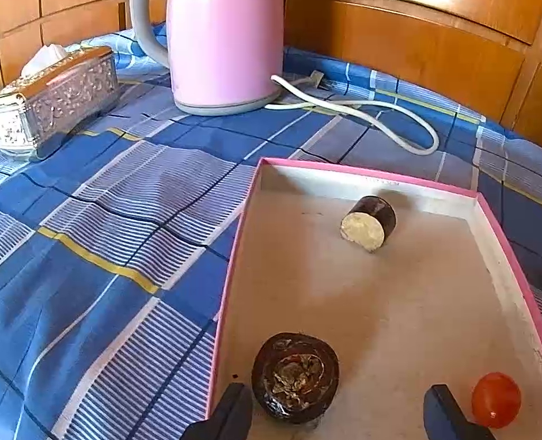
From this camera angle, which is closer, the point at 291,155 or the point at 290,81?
the point at 291,155

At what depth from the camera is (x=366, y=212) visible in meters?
0.229

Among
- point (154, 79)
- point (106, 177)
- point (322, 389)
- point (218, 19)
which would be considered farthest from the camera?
point (154, 79)

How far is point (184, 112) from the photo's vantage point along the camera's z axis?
43.3 centimetres

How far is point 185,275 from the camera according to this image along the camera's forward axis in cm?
22.3

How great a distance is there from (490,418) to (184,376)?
164 mm

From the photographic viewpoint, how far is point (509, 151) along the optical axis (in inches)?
15.83

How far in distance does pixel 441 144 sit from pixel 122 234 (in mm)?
355

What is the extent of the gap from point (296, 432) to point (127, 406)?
89 mm

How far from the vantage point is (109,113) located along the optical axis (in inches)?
17.83

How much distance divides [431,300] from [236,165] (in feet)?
0.681

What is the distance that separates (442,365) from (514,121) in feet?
1.465

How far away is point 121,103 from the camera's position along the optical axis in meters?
0.480

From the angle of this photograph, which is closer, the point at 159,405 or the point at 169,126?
the point at 159,405

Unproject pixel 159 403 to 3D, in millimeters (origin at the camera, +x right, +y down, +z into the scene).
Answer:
(-61, 90, 159)

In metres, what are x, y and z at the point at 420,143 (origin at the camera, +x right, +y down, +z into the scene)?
(0.169, -0.097, 0.384)

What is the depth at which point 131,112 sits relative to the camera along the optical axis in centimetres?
44.3

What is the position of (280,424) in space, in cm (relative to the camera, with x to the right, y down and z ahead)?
(0.2, 9.5, 14.8)

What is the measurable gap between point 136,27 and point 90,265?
12.97 inches

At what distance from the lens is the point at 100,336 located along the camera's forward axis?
183 millimetres

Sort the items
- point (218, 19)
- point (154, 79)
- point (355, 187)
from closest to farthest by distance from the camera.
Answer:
point (355, 187) < point (218, 19) < point (154, 79)

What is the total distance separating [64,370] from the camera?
0.163m

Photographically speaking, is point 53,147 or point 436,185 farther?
point 53,147
